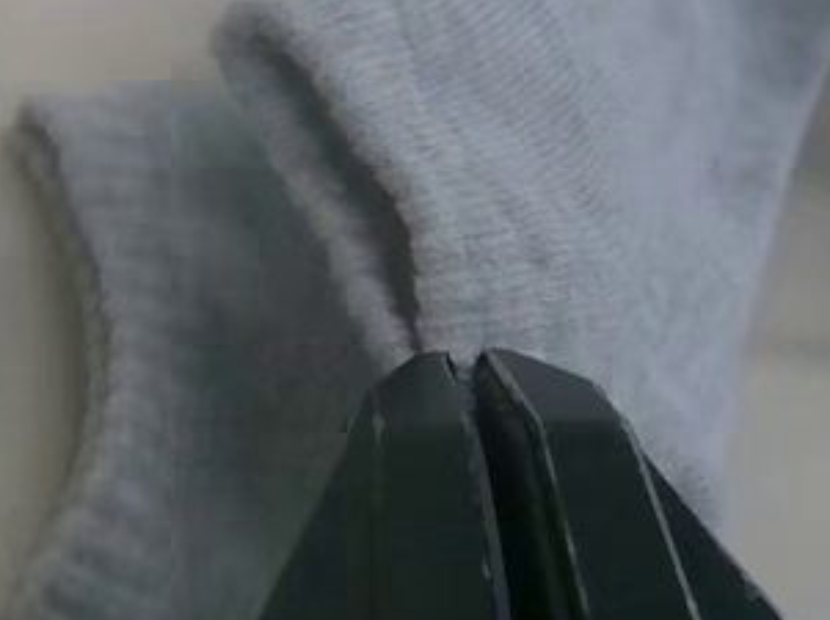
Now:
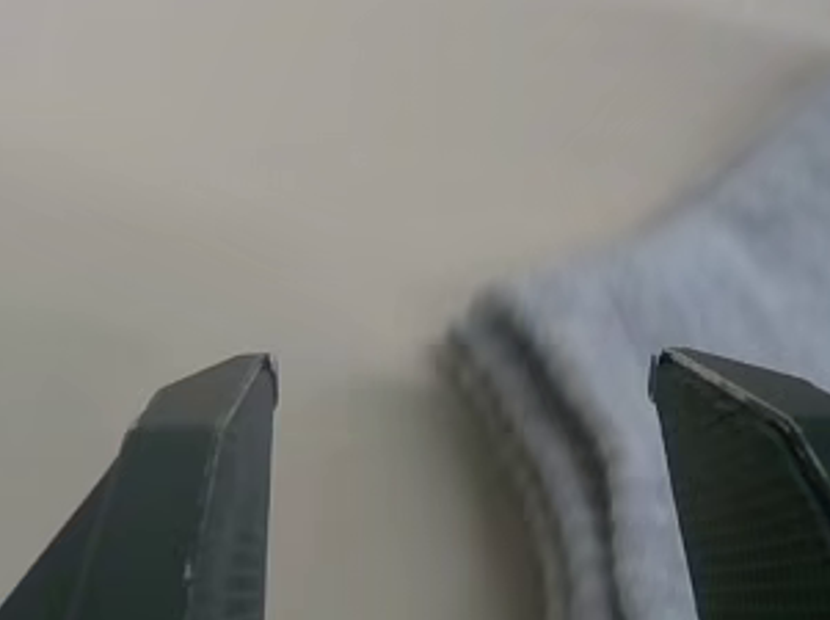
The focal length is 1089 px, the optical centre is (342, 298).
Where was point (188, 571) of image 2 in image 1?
on the gripper
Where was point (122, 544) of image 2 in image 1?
on the gripper
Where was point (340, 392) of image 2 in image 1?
out of view
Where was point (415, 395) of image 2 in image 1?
out of view
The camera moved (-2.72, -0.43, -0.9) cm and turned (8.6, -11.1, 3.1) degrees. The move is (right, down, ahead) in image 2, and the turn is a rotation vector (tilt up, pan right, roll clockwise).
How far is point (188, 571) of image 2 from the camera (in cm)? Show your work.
Match in image 1: it moves with the camera, so can't triangulate
Estimated depth ≈ 6.4 cm
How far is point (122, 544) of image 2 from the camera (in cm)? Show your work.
Match in image 1: it moves with the camera, so can't triangulate
Estimated depth ≈ 6.5 cm
